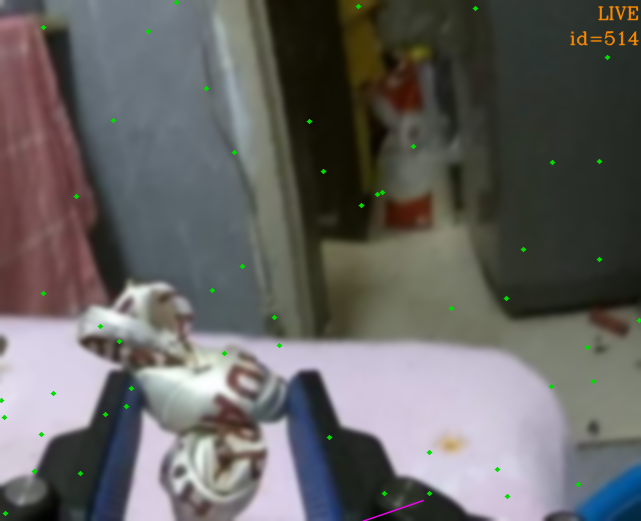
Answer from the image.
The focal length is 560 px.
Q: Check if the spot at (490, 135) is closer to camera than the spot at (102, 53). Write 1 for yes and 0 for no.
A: 0
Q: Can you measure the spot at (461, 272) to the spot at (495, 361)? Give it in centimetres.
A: 112.9 centimeters
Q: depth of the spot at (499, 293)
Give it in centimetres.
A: 115.2 centimeters
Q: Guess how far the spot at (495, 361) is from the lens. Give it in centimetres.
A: 28.9 centimeters
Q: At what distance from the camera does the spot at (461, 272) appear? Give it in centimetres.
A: 138.6 centimeters
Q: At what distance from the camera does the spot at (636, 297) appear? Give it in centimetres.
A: 109.3 centimeters
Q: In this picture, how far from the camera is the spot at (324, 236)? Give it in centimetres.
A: 163.9 centimeters
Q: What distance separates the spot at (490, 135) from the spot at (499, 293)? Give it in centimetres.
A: 32.8 centimeters
